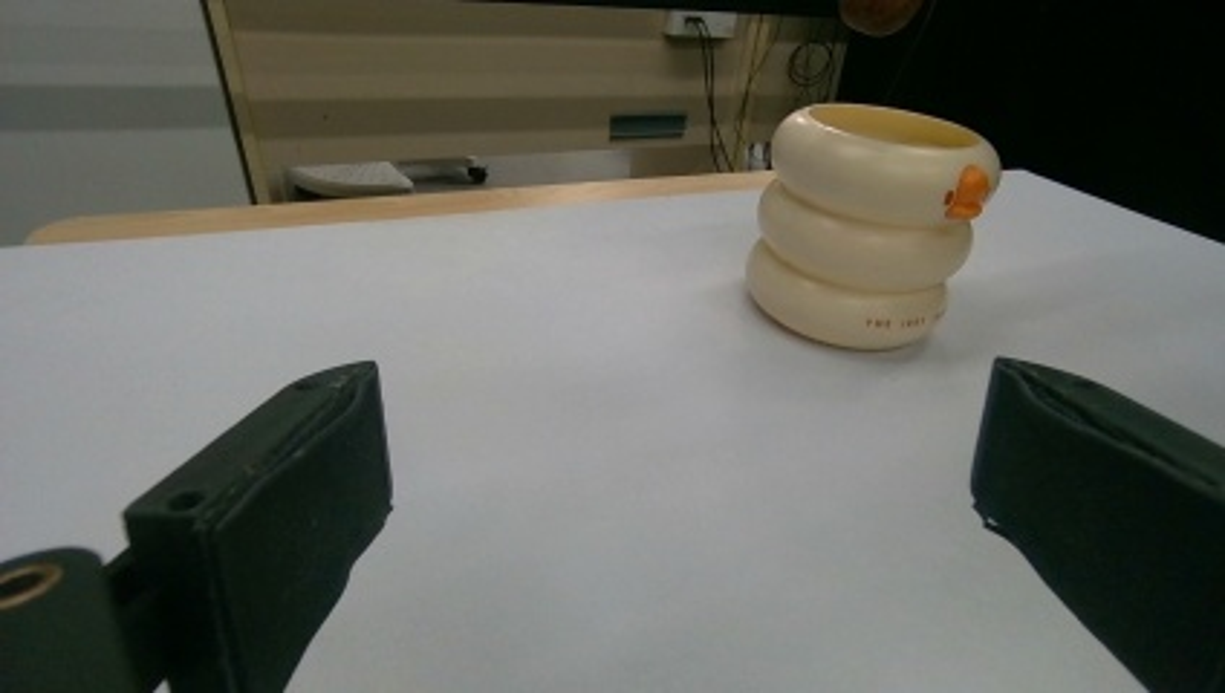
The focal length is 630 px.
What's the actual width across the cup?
Approximately 9.6 cm.
